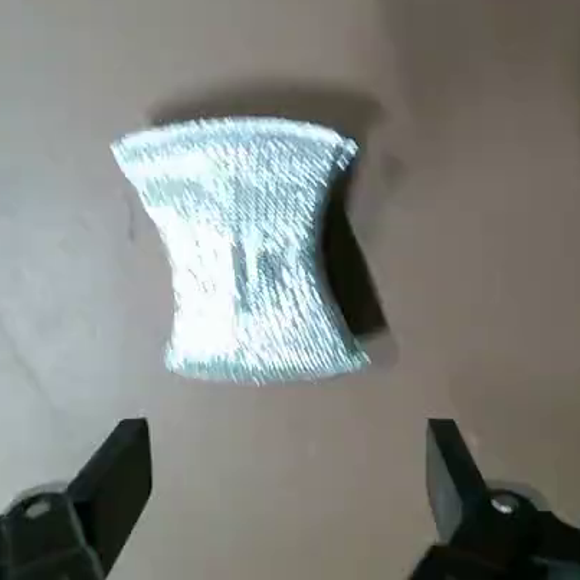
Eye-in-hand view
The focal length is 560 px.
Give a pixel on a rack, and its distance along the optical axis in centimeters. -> The camera can't see the rack from here.
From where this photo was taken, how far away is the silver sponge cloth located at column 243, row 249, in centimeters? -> 23.7 centimeters from the camera.
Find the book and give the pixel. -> The camera can't see the book from here.
